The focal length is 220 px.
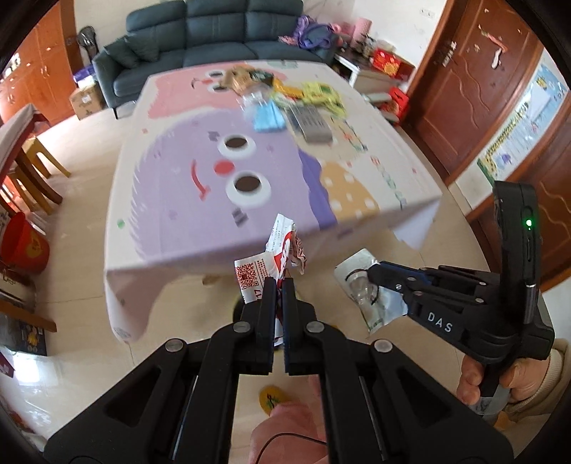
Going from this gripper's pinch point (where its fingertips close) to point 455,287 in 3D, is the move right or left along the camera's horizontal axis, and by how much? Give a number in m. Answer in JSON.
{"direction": "right", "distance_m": 0.131}

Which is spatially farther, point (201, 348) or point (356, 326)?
point (356, 326)

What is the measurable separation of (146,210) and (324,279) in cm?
91.9

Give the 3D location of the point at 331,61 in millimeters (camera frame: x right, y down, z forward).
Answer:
(497, -1598, 1676)

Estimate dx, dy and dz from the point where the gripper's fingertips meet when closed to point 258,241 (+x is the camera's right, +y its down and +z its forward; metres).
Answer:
(-0.030, -0.012, 0.180)

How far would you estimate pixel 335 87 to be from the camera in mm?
607

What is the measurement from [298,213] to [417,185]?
1.028 feet

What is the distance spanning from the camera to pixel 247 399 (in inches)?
29.00

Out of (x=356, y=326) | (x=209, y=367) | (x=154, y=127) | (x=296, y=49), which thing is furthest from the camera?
(x=296, y=49)

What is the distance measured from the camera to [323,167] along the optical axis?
15.81 inches

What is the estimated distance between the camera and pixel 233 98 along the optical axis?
480 millimetres

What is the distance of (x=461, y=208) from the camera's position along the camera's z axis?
4.814 feet

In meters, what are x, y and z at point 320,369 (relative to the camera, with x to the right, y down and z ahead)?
(0.014, 0.051, 0.066)

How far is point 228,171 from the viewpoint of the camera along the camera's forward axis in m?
0.356

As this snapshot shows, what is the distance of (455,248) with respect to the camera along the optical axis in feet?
4.098

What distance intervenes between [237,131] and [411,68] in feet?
7.277

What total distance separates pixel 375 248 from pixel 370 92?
161.0cm

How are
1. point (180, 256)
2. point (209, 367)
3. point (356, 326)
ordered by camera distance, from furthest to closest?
point (356, 326) > point (180, 256) > point (209, 367)

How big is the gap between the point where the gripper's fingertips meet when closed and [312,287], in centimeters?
95.5

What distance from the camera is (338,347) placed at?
0.068m

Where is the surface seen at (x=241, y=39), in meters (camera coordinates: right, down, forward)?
(-0.395, -1.905, 1.629)

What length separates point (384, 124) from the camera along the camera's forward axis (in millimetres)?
540

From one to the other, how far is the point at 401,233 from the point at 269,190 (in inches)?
16.72

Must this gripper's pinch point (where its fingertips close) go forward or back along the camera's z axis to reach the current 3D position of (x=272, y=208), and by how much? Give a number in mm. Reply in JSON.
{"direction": "forward", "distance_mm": 205}

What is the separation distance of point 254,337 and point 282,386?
3.199 ft

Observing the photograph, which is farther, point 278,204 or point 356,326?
point 356,326

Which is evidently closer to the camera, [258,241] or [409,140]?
[258,241]
